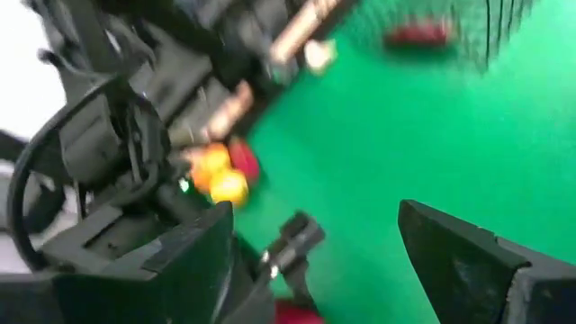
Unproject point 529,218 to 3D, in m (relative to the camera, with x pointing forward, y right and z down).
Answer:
(0.286, 0.233, 0.055)

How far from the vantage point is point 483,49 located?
1.365 feet

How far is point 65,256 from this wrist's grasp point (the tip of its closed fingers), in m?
0.164

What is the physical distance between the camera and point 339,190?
1.453 ft

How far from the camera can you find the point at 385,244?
0.358 metres

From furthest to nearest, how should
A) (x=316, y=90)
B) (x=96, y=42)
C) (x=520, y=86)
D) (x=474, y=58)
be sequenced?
1. (x=316, y=90)
2. (x=474, y=58)
3. (x=520, y=86)
4. (x=96, y=42)

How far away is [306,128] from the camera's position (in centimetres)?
56.8

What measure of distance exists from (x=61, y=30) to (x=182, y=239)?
31.2 cm

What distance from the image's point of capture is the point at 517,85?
0.359 m

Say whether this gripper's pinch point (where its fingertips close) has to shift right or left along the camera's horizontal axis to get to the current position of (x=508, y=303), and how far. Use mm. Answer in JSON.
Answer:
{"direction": "right", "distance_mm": 34}

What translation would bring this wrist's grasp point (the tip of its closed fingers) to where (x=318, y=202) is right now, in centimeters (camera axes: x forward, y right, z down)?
(34.8, 2.8, 4.3)

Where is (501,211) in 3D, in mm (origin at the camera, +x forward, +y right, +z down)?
(303, 218, 51)

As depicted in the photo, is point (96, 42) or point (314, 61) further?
point (314, 61)

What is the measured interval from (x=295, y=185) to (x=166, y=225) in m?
0.301

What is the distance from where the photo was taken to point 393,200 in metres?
0.382

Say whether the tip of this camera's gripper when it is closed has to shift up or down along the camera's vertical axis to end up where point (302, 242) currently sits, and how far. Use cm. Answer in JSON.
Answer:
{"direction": "down", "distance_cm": 5.7}

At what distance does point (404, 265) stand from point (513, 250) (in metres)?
0.293

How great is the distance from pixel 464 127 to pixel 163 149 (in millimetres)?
355

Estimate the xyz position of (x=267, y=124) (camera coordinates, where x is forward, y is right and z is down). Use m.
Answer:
(0.659, -0.057, -0.086)

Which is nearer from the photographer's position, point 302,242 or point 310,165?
point 302,242

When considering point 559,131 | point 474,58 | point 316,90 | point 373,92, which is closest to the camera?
point 559,131

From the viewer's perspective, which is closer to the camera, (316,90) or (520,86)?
(520,86)

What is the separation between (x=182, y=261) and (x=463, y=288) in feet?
0.228

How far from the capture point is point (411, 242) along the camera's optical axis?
0.097 m

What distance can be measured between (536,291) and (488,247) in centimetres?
1.5

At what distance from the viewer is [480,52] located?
0.416m

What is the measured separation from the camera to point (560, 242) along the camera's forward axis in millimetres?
263
